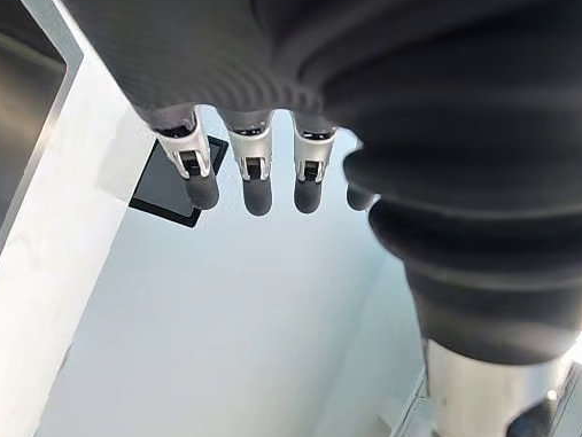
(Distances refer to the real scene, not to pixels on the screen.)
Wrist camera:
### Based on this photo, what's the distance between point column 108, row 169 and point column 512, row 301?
72.2 centimetres

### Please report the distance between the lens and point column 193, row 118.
12.5 centimetres

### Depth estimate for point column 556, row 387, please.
6.8 centimetres

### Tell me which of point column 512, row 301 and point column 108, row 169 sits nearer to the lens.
point column 512, row 301

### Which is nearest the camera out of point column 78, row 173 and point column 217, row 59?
point column 217, row 59

